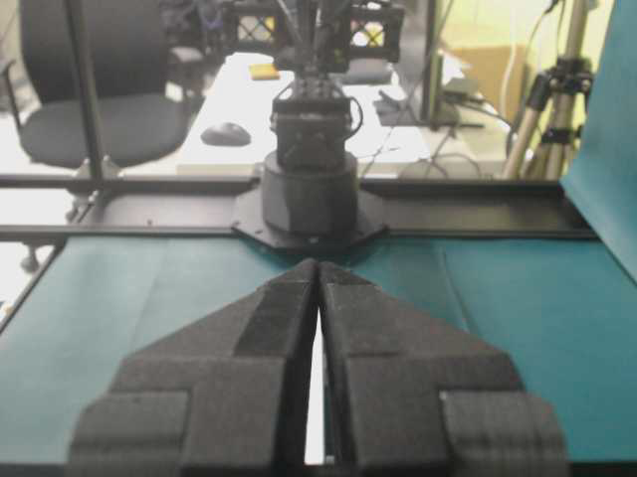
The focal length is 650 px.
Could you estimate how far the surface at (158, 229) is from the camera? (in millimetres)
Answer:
774 millimeters
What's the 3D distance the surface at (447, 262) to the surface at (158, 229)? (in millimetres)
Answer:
341 millimeters
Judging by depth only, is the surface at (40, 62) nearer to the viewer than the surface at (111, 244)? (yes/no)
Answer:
No
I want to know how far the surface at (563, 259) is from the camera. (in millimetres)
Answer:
743 millimeters
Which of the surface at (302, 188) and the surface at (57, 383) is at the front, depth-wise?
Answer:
The surface at (57, 383)
